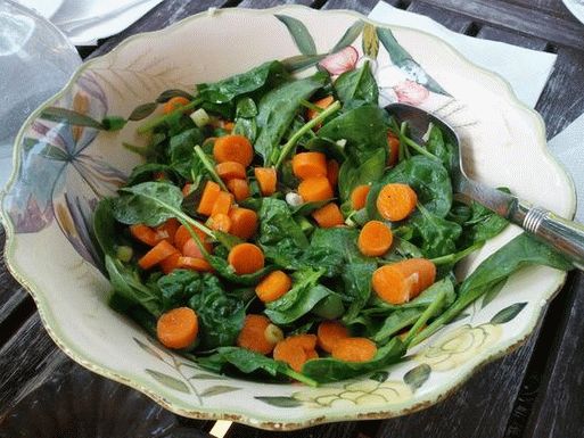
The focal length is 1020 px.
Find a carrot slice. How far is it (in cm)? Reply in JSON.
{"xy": [403, 280], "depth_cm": 55.6}
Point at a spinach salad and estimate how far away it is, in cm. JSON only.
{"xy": [295, 228], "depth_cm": 60.3}
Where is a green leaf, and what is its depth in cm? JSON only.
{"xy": [281, 113], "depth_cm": 66.1}
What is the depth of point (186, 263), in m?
0.588
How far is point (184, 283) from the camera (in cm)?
57.2
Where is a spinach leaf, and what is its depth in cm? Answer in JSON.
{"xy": [498, 274], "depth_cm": 53.9}
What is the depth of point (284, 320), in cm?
55.9
